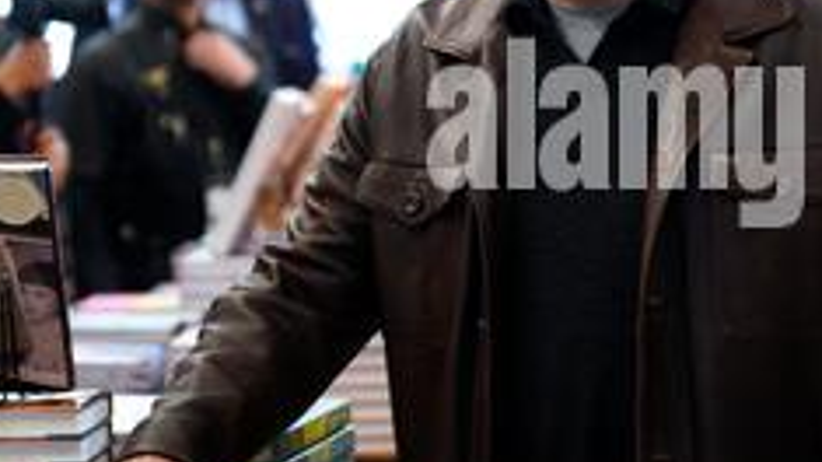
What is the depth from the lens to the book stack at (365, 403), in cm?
307.0
